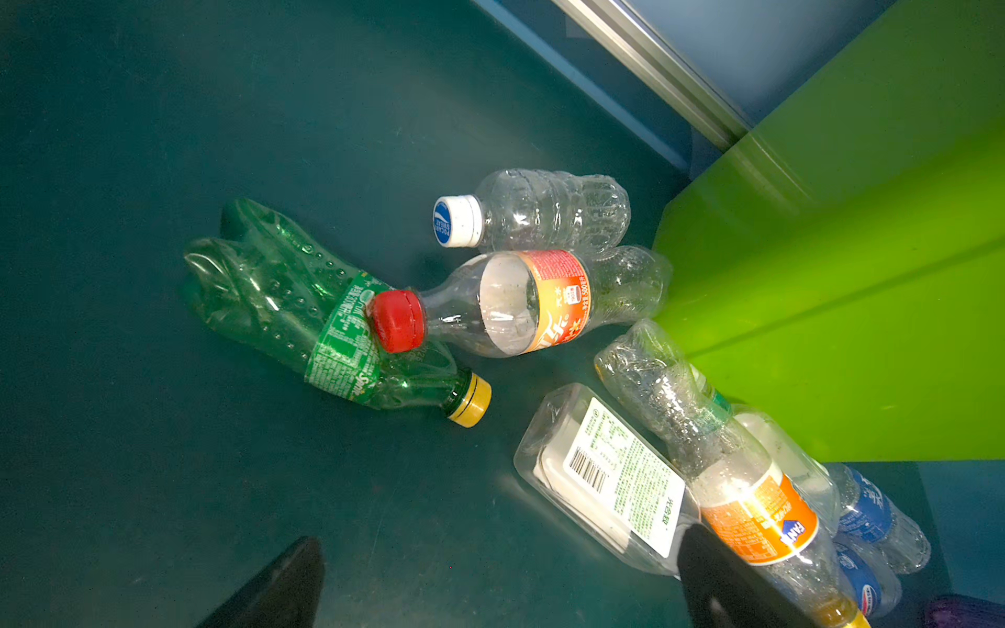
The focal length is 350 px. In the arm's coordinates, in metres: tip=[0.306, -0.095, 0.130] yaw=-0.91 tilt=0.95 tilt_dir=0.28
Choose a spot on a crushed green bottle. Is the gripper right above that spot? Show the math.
Crushed green bottle: pixel (325, 326)
Going straight down, the gripper lands at: (392, 509)
Offset right in the image ≈ -0.048 m
Offset up in the image ≈ 0.073 m
Image right, in the arm's axes = (cos(yaw), sin(yaw)) = (cos(-0.91), sin(-0.91)) = (0.614, -0.790)
Image up, in the arm's axes = (-sin(yaw), cos(yaw)) = (0.790, 0.614)
Move = offset right * image right + offset up * image up = -0.048 * (0.614, -0.790) + 0.073 * (0.790, 0.614) = (0.028, 0.083) m
New position = tip + move = (0.306, -0.095) + (0.028, 0.083) = (0.334, -0.012) m
Length of the move = sqrt(0.028^2 + 0.083^2) = 0.088 m
Lined up (within 0.02 m)? 0.088 >= 0.02, so no
